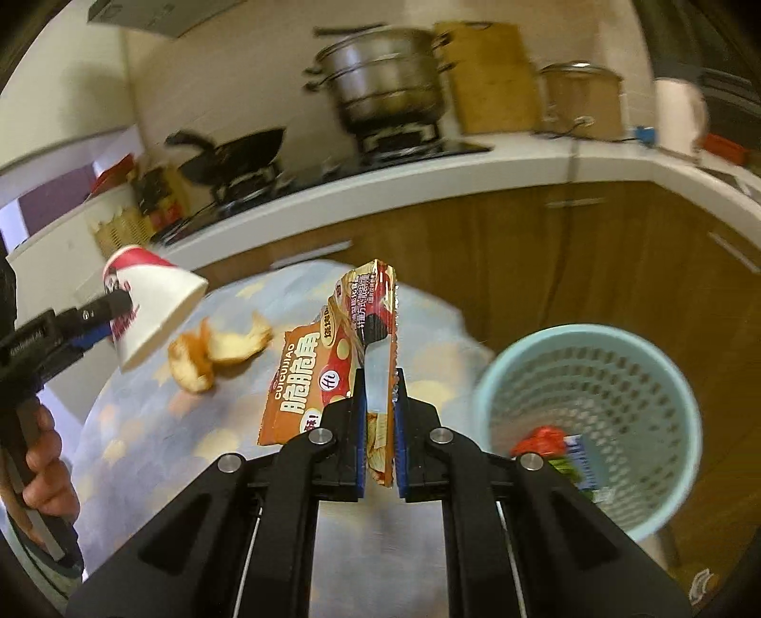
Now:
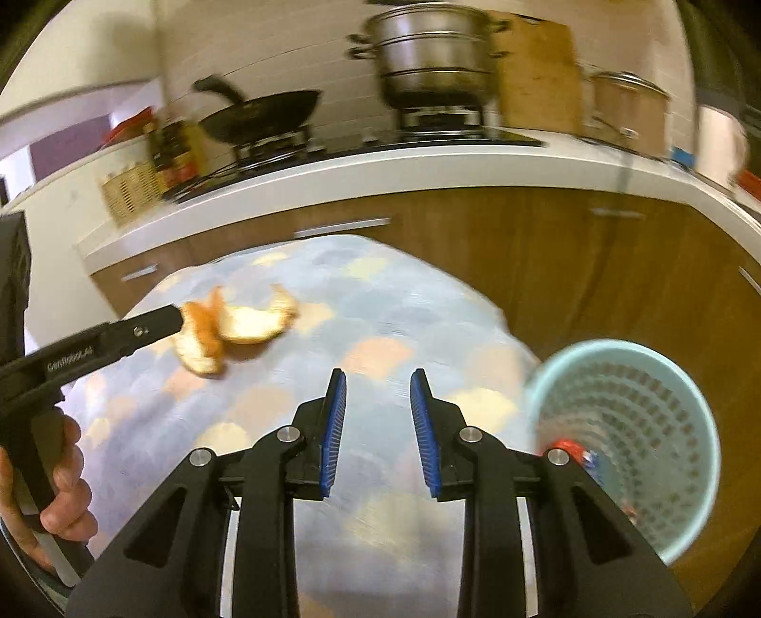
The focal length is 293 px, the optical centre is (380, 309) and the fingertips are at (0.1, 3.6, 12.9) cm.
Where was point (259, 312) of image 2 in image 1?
[241, 337]
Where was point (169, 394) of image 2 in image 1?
[171, 412]
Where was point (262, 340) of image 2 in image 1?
[245, 359]
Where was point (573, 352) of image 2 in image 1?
[529, 341]
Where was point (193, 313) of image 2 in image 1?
[186, 343]
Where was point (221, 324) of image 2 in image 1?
[210, 349]
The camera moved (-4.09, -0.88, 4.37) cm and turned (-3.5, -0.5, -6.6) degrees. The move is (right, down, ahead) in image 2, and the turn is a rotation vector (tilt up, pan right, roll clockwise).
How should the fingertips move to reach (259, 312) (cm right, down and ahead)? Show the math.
Same point in image 1: (241, 337)
Lens distortion: too large to triangulate
Estimated depth ≈ 29.2 cm
Right of the camera ≈ -12.8 cm
Down from the camera ≈ 0.3 cm
Offset = (right, down, depth) - fingertips = (-12.8, 0.3, 29.2) - (0.1, 3.6, 12.9) = (-12.9, -3.3, 16.3) cm
Would the fingertips close on that exact spot? no
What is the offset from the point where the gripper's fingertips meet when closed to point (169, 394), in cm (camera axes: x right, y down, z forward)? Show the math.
Same point in image 1: (171, 412)
Lens distortion: too large to triangulate
Estimated depth ≈ 23.2 cm
Right of the camera ≈ -21.5 cm
Down from the camera ≈ 8.7 cm
Offset = (right, down, depth) - fingertips = (-21.5, 8.7, 23.2) - (0.1, 3.6, 12.9) = (-21.6, 5.1, 10.3) cm
Would the fingertips close on that exact spot? no
